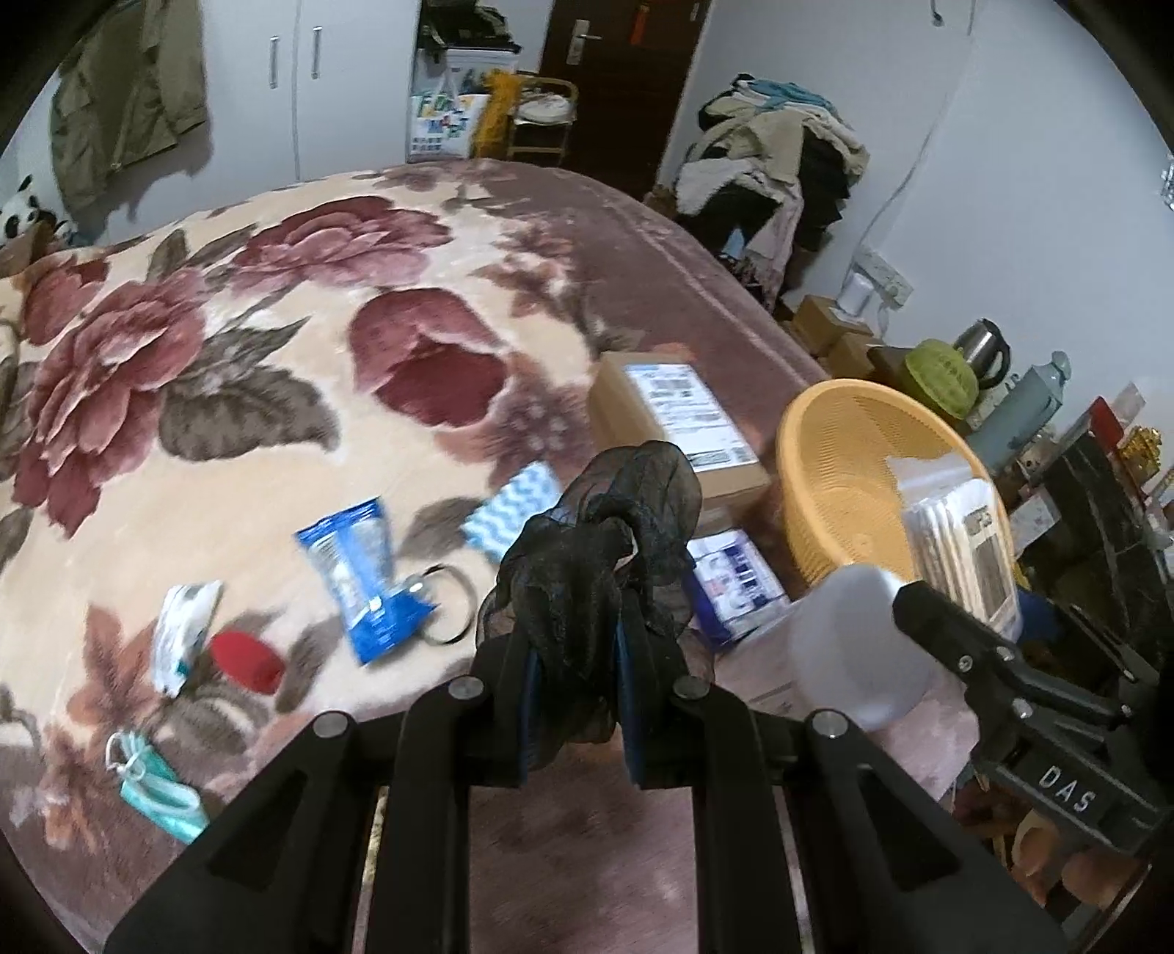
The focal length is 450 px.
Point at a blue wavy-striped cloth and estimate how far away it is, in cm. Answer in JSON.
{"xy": [495, 525], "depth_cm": 34.5}
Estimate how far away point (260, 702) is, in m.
0.234
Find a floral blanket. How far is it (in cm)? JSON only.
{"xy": [271, 362], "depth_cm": 41.6}
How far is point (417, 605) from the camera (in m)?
0.290
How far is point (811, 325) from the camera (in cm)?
139.1
